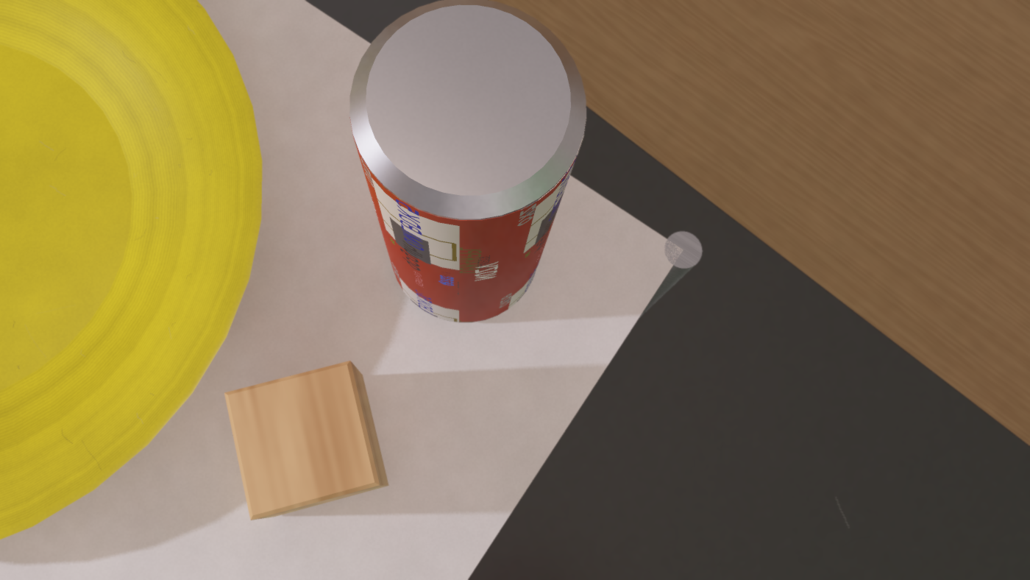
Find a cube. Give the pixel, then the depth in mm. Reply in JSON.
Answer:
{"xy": [305, 440], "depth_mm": 273}

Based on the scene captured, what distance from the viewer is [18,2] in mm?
330

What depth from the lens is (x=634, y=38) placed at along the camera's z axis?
1.548 meters

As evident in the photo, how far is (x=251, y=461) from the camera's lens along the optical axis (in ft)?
0.890

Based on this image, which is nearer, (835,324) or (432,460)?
(432,460)

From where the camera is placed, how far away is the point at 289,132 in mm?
335

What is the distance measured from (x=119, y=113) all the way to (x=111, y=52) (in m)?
0.022

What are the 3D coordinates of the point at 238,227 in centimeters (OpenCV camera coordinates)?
(-9.3, -2.1, 30.4)

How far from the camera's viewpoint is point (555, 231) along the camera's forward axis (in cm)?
33.3

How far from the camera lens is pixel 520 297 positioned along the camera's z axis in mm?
320

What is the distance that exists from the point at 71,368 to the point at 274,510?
0.095m

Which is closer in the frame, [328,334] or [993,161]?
[328,334]

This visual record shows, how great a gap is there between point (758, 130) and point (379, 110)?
1.418 meters

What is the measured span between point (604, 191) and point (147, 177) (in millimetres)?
305

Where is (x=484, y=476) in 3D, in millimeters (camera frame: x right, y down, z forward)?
(-11, 64, 313)

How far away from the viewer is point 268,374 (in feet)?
1.036

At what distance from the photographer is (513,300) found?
1.019 ft

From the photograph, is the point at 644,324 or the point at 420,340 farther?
the point at 644,324
